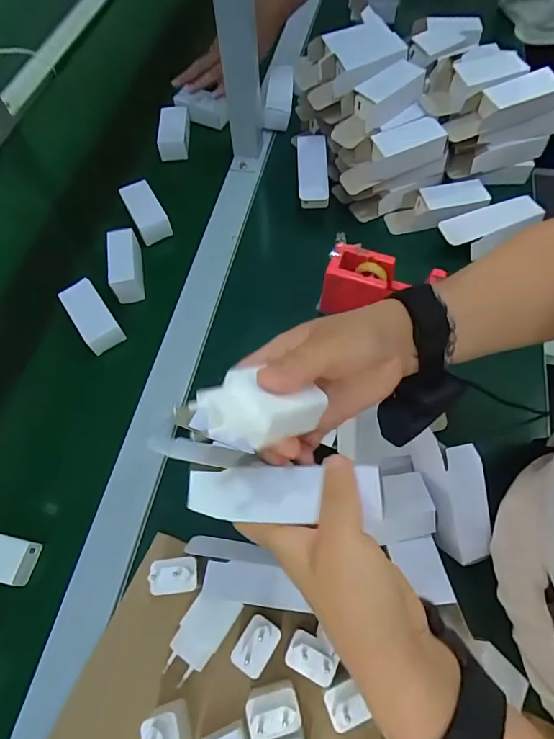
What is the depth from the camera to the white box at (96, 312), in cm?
54.4
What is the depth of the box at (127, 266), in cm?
57.4
